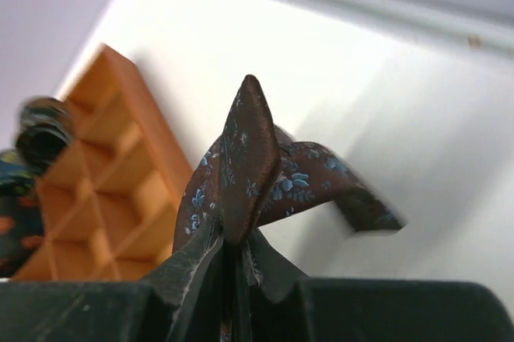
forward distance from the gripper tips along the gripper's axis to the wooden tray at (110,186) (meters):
0.139
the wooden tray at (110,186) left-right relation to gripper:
left
